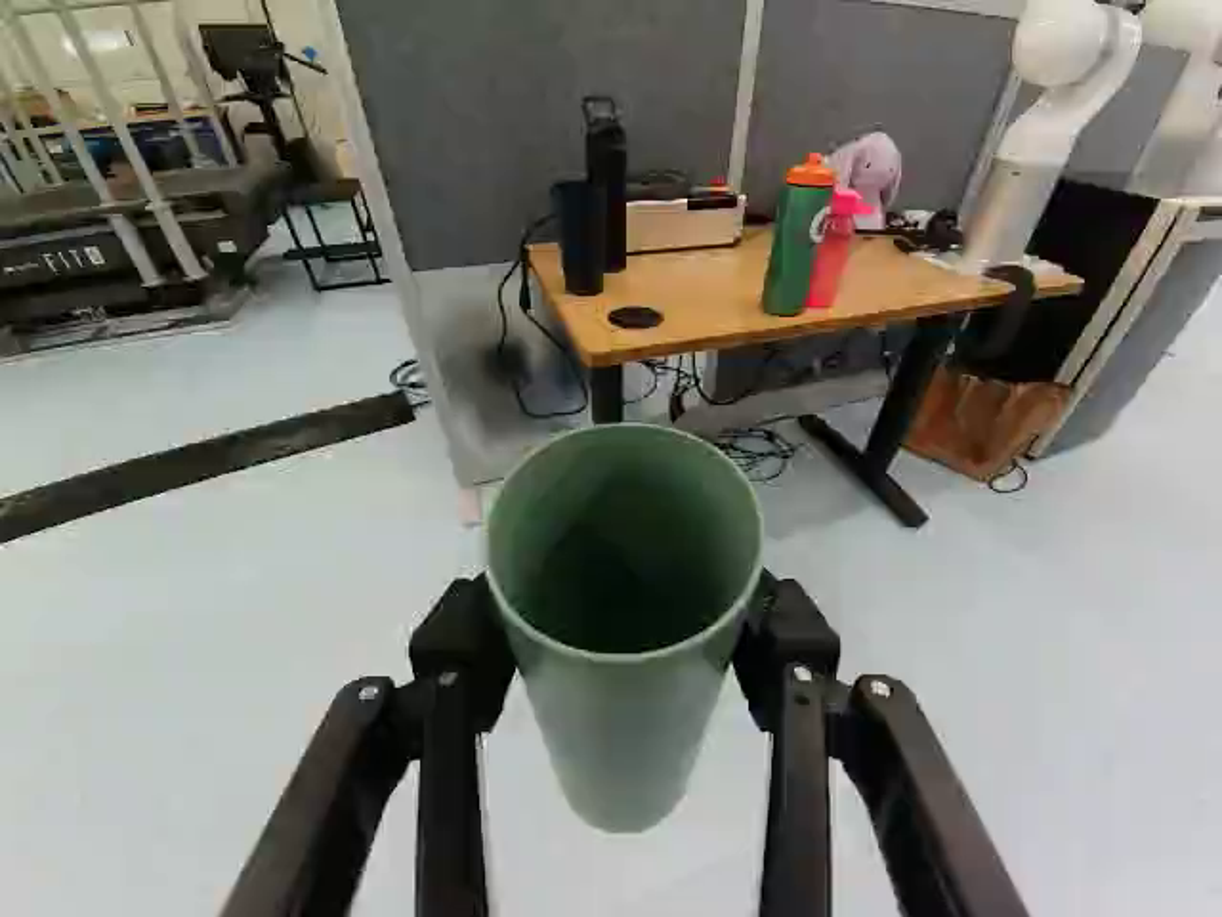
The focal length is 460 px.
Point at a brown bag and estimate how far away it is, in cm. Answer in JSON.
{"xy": [976, 421], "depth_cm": 145.0}
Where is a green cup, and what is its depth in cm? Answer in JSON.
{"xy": [621, 736], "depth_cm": 12.5}
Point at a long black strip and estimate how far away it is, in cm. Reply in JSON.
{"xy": [210, 461], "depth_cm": 157.8}
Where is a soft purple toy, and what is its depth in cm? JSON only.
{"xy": [871, 172], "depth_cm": 103.2}
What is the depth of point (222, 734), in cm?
91.0
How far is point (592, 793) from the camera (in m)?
0.167
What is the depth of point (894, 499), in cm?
137.7
